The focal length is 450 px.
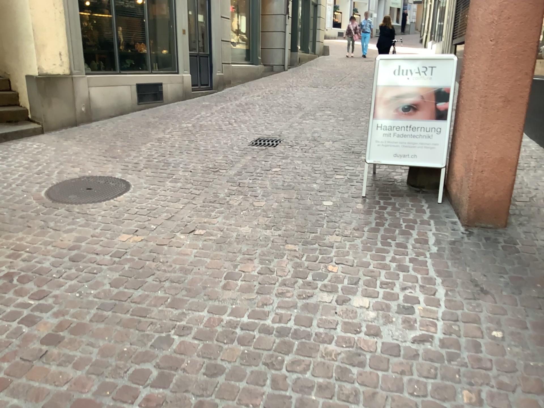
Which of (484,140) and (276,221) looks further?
(276,221)

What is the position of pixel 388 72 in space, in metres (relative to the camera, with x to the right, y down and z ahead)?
(0.99, -1.08, 3.68)

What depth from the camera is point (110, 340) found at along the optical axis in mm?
2160

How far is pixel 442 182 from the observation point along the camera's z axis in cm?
368

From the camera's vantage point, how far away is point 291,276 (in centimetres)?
266

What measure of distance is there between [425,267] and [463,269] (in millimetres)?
217

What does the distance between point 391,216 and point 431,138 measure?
2.47 feet

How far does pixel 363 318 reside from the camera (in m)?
2.26

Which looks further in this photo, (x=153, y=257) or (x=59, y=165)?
(x=59, y=165)

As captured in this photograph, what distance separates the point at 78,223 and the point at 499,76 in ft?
10.3

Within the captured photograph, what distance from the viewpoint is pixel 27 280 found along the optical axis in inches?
105

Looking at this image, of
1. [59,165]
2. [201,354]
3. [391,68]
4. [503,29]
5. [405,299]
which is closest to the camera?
[201,354]

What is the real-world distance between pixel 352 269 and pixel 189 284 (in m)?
0.97

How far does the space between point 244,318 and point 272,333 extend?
0.61 ft

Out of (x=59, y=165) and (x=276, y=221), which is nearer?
(x=276, y=221)

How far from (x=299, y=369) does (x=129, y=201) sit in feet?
7.98

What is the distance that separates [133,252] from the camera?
3.00m

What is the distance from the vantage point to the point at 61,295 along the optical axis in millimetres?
2531

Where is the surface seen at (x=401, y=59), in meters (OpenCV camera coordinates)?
(1.10, -1.18, 3.68)

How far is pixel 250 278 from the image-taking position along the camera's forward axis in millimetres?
2658

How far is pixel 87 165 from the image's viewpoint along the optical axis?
478cm

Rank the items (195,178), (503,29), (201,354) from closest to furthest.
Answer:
(201,354) < (503,29) < (195,178)

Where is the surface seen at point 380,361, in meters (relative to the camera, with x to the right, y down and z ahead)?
(0.50, 0.69, 1.98)
